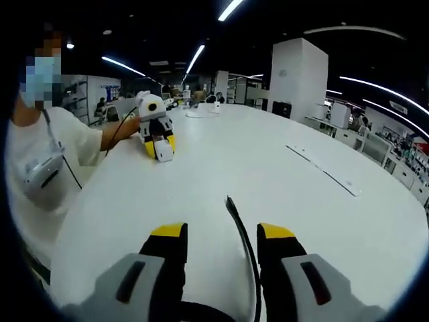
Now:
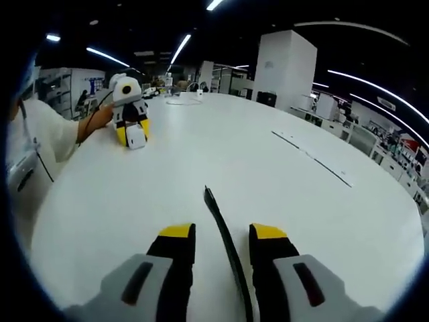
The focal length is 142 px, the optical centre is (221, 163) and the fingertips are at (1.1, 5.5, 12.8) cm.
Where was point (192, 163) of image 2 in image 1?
[214, 175]
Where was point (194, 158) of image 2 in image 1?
[216, 171]
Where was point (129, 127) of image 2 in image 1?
[157, 142]
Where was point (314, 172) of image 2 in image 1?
[322, 183]
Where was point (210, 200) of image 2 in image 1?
[231, 208]
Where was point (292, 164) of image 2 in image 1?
[302, 176]
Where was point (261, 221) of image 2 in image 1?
[269, 222]
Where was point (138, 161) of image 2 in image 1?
[166, 172]
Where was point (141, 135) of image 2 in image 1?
[169, 150]
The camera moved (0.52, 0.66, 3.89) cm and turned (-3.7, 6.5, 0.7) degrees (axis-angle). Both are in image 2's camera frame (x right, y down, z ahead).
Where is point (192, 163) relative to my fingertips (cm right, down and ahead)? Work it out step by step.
Match in image 1: (214, 175)
Lens distortion: small
Corrected for the turn = (214, 175) rotated by (3.7, -6.5, -0.7) degrees = (198, 166)
Parallax in x = 198 - 192 = 6 px, too small to triangulate
Depth: about 21.9 cm
Right of the camera: about -4.7 cm
Down from the camera: about -0.1 cm
Offset = (right, down, depth) - fingertips = (-4.7, -0.1, 21.9) - (1.1, 5.5, 12.8) = (-5.8, -5.6, 9.1) cm
Would closing now pinch that exact spot? no
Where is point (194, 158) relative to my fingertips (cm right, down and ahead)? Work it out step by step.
Match in image 1: (216, 171)
Lens distortion: small
Corrected for the turn = (216, 171) rotated by (3.7, -6.5, -0.7) degrees = (200, 162)
Parallax in x = 200 - 194 = 6 px, too small to triangulate
Depth: about 23.2 cm
Right of the camera: about -4.6 cm
Down from the camera: about -0.8 cm
Offset = (right, down, depth) - fingertips = (-4.6, -0.8, 23.2) - (1.1, 5.5, 12.8) = (-5.7, -6.3, 10.4) cm
Would closing now pinch that exact spot? no
